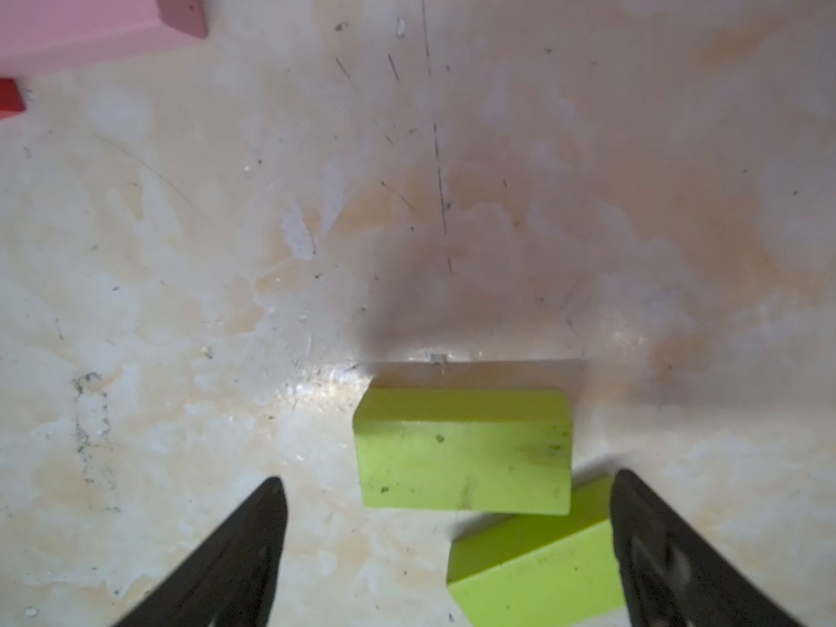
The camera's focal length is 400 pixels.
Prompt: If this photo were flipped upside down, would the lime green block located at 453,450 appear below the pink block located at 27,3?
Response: No

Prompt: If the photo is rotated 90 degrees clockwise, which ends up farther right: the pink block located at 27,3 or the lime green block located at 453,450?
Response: The pink block

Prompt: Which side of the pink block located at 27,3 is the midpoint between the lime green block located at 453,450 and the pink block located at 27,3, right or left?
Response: Right

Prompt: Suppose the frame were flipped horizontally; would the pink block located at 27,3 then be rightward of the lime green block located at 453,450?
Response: Yes

